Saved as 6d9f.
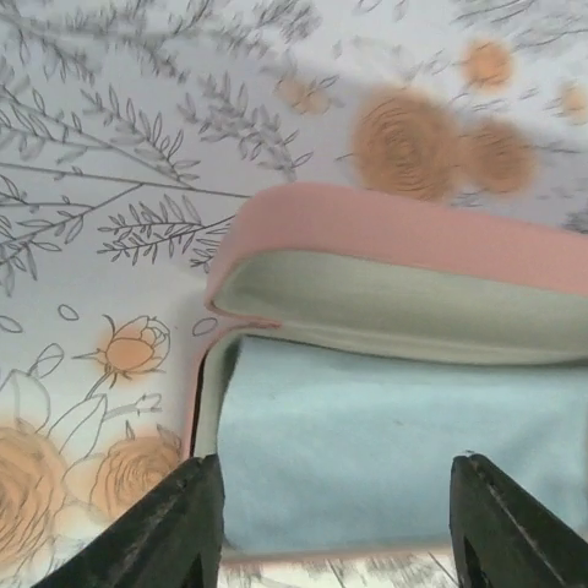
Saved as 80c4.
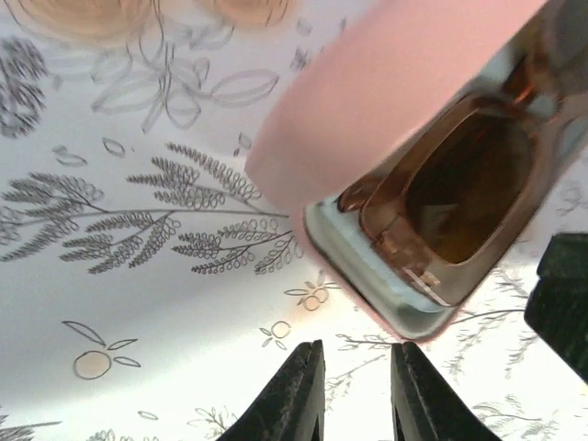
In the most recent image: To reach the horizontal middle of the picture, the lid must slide left.
